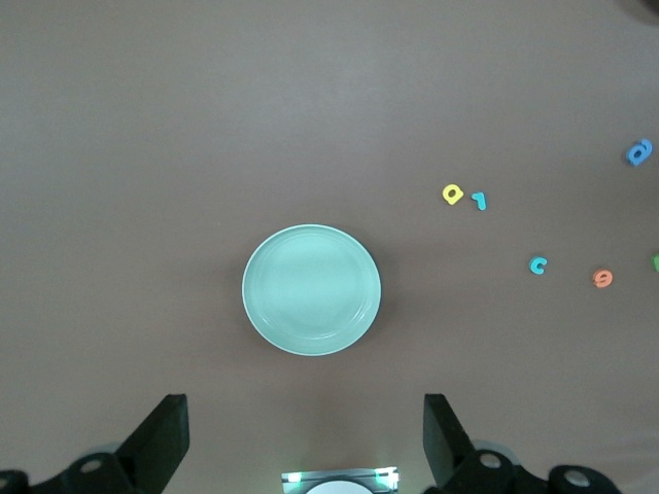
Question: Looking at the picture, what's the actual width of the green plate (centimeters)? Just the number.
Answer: 19.7

